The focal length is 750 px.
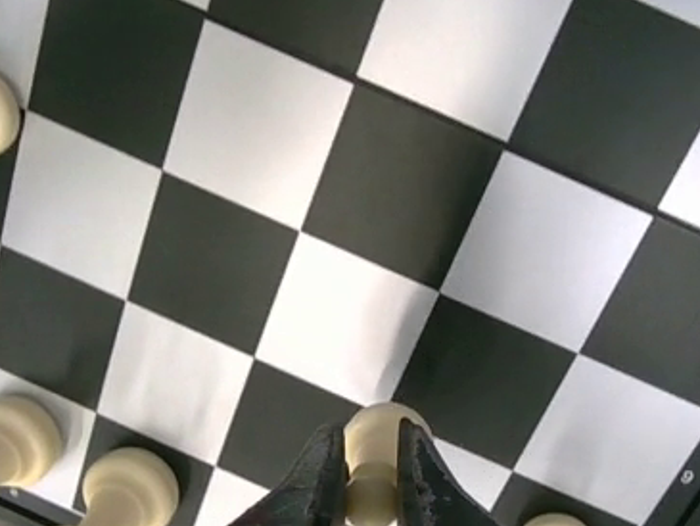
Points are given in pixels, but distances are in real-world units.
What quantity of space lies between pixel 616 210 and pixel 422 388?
62 millimetres

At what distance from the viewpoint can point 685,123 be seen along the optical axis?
0.15m

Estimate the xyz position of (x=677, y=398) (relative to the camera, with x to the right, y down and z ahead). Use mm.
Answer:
(77, 32, 170)

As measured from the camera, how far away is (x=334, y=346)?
7.26 inches

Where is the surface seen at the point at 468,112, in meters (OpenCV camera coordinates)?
(0.026, -0.032, 0.164)

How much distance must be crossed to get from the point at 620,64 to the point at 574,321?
0.06 meters

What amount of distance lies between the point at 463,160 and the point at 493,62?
0.069ft

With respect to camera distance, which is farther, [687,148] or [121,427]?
[121,427]

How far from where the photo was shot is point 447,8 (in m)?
0.16

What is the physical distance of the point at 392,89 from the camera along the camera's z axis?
16.6 centimetres

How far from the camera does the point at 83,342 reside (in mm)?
199

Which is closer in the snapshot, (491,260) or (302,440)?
(491,260)

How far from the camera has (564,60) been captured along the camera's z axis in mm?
157

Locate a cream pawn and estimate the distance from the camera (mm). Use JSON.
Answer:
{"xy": [378, 457], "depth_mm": 156}

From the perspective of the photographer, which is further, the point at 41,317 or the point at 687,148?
the point at 41,317

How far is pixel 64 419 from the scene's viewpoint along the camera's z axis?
0.679 ft

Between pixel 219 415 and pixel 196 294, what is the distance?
3.3cm

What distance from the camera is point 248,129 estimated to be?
0.573 ft
